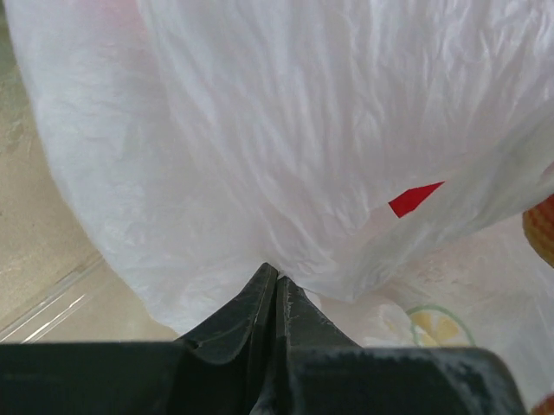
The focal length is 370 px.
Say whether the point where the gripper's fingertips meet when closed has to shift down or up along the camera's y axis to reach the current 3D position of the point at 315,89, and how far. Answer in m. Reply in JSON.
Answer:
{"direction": "up", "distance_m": 0.097}

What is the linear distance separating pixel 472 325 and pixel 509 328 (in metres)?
0.024

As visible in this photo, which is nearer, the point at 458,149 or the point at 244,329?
the point at 244,329

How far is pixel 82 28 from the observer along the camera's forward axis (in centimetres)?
22.5

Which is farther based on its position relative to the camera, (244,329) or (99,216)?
(99,216)

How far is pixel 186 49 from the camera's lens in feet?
0.768

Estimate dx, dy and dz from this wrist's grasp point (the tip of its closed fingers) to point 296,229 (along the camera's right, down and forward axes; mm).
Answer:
(11, -12, 79)

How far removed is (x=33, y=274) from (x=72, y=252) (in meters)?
0.024

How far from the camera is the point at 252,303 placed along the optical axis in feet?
0.321

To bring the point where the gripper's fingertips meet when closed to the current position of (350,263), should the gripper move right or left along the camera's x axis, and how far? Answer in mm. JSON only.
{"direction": "right", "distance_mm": 46}

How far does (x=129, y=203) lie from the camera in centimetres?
24.0

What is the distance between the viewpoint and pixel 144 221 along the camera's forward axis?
24.1cm

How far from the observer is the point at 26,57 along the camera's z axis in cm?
22.2

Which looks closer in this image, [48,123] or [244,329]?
[244,329]

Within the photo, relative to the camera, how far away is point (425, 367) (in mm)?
31

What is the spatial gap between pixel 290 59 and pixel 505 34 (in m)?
0.132

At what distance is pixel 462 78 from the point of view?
219 mm

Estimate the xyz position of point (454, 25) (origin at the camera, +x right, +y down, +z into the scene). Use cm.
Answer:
(10.6, -10.9, 21.7)

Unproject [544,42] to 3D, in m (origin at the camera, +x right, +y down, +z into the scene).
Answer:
(0.162, -0.100, 0.214)

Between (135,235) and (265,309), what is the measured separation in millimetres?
169

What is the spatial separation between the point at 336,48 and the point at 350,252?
0.126 meters

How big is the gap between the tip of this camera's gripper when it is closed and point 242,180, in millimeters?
99

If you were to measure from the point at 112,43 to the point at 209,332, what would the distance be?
21.5cm

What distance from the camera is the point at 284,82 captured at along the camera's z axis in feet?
0.741

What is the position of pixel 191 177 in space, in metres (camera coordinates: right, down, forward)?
(-0.055, -0.019, 0.246)
